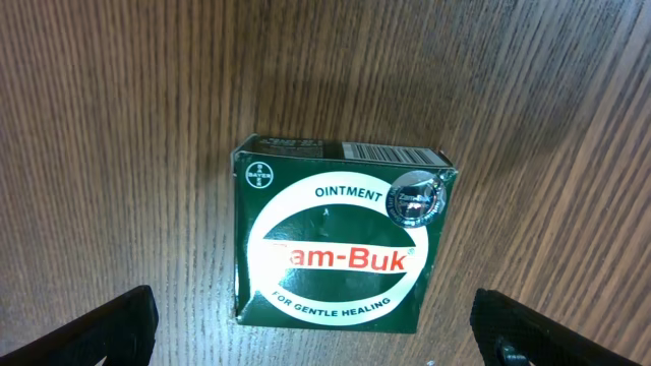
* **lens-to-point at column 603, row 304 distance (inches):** 5.5
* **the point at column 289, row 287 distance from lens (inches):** 4.2
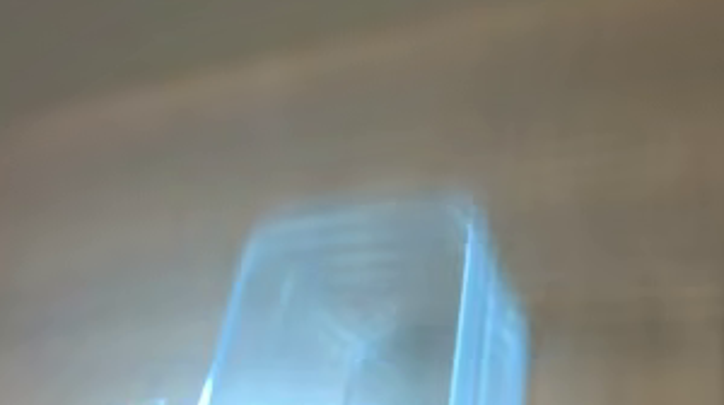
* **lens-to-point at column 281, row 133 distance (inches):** 23.2
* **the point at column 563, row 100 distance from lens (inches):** 18.9
